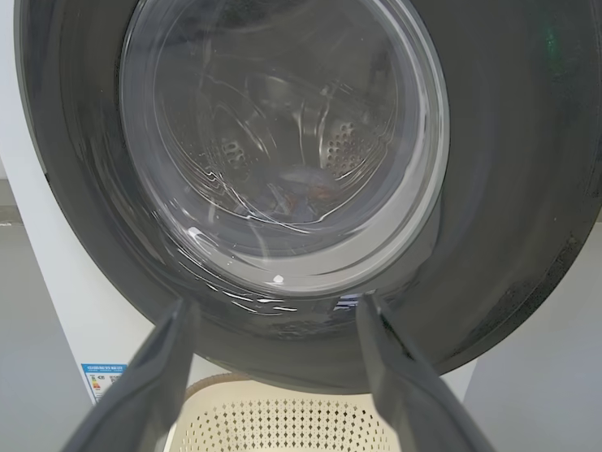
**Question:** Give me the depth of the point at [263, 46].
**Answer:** 37.7 cm

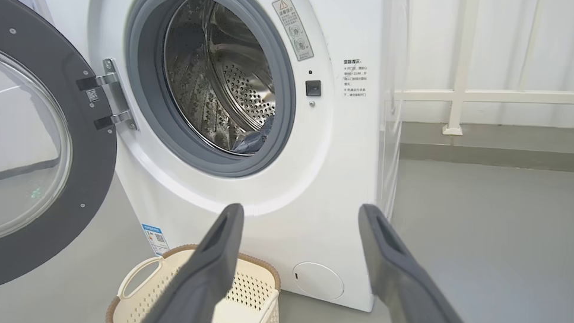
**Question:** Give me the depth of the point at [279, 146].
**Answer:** 46.7 cm

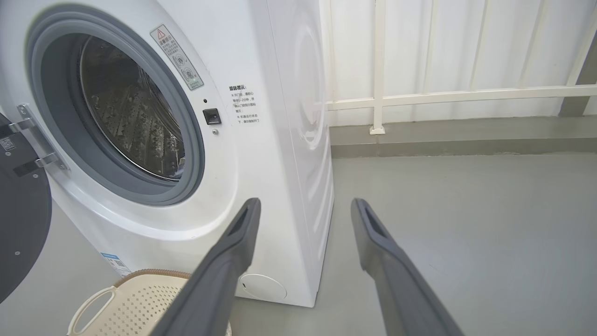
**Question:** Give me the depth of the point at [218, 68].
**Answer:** 25.6 cm

